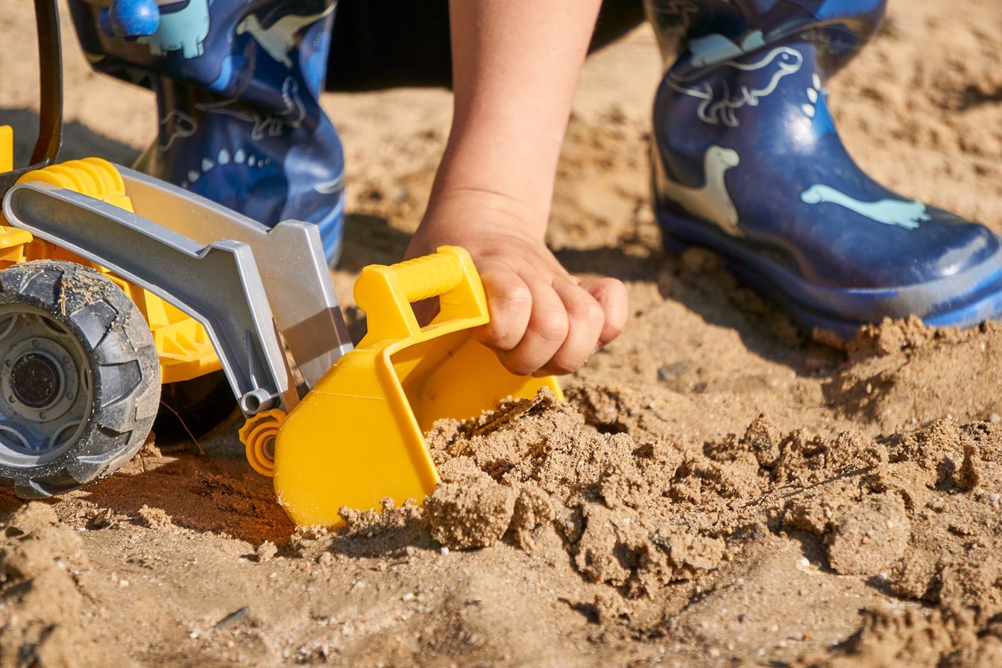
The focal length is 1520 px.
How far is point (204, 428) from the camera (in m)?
0.673
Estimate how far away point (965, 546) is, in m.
0.553
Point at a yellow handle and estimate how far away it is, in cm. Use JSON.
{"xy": [419, 286], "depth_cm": 59.5}
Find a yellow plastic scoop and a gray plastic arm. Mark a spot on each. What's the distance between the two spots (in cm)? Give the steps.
Yellow plastic scoop: pixel (393, 393), depth ~ 56.3 cm
Gray plastic arm: pixel (274, 268), depth ~ 59.9 cm
Difference across the image ~ 6.9 cm
Depth difference = 59.9 - 56.3 = 3.6 cm
Straight-line distance = sqrt(difference across the image**2 + depth difference**2) = sqrt(6.9**2 + 3.6**2) = 7.8 cm
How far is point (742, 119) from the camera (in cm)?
83.6
